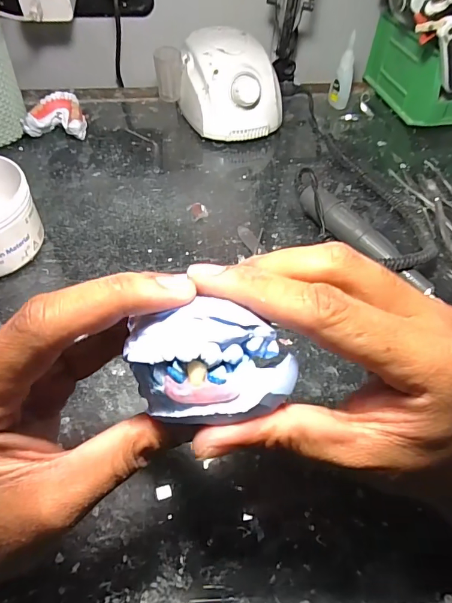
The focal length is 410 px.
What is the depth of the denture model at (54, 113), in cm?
46.7
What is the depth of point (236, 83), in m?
0.44
